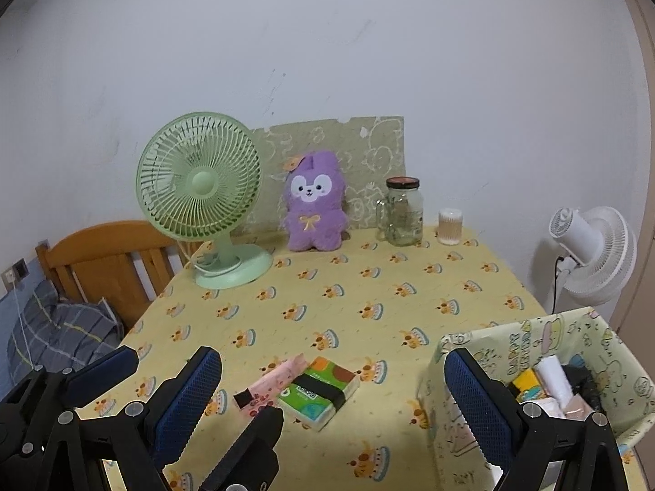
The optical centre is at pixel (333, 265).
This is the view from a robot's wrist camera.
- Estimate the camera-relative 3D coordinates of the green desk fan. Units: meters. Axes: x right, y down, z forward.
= -0.198, -0.151, 0.363
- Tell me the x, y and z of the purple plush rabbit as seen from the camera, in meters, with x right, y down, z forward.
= -0.035, -0.108, 0.576
